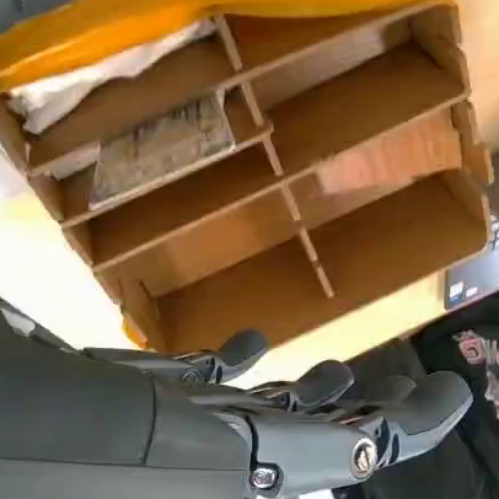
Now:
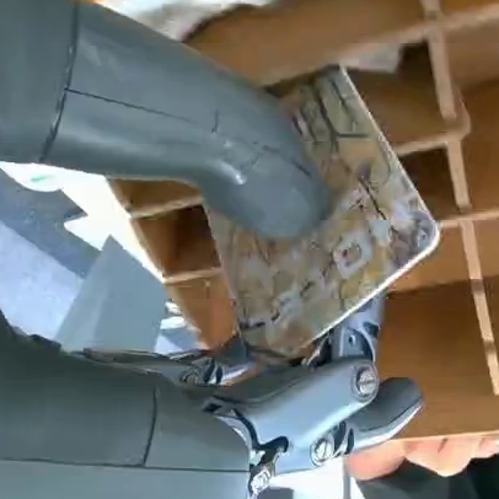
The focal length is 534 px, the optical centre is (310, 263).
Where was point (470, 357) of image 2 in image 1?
[301, 277]
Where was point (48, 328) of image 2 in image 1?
out of view
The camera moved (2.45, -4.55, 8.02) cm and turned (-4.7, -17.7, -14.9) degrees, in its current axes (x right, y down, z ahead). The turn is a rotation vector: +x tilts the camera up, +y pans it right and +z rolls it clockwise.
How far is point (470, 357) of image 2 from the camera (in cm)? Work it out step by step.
In image 1: (301, 277)
Lens distortion: small
With the camera's turn undone = (301, 277) rotated by (4.7, 17.7, 14.9) degrees = (471, 252)
Shift in y = 252 - 357 = -105 px
Pixels from centre = 252 - 263 = -11 px
Depth = (focal length * move down - pixels from centre * move ahead) / shift = (534 * (-4.55) - (-11) * 8.02) / (-105) = (-2429.7 - (-88.22)) / (-105) = -2341.48 / (-105) = 22.3 cm
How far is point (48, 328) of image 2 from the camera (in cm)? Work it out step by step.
In image 1: out of view, so can't triangulate
Estimated depth ≈ 217.5 cm
